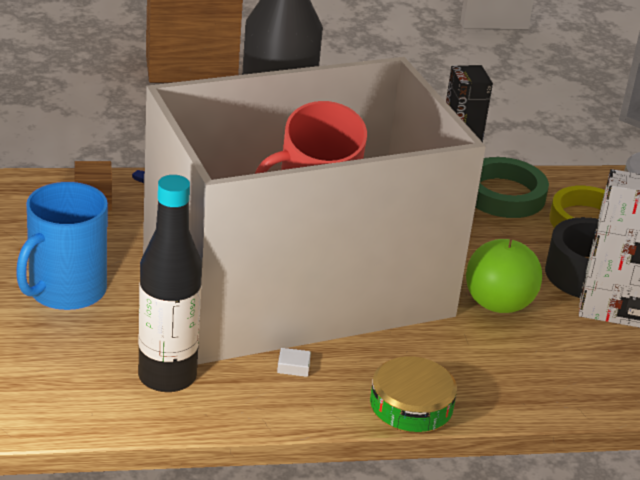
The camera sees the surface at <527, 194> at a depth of 1.8 meters.
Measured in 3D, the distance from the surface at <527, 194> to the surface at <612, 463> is 0.8 meters.
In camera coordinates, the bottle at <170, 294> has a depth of 1.4 meters.
